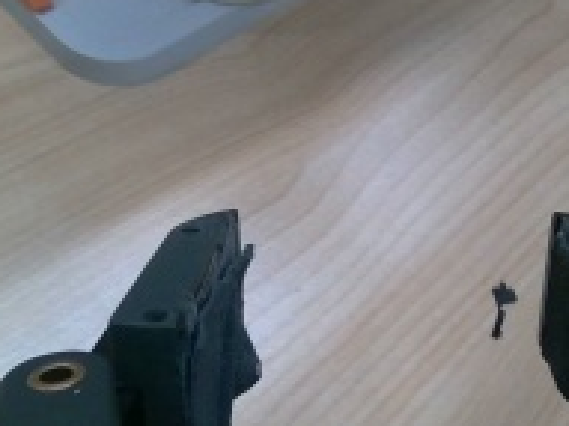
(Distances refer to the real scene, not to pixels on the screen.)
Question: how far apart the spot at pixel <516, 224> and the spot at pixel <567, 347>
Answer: Somewhere around 137 mm.

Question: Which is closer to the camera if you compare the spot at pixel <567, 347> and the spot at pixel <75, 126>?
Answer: The spot at pixel <567, 347> is in front.

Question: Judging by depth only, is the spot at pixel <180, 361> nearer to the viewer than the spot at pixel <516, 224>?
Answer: yes

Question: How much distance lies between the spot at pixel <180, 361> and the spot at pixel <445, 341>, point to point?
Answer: roughly 139 mm

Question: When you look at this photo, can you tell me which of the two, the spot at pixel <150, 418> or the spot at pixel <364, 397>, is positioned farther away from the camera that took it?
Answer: The spot at pixel <364, 397>.

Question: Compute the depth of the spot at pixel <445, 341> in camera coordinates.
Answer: It's 196 mm away.

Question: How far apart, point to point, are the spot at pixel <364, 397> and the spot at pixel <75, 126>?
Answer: The distance is about 120 mm.

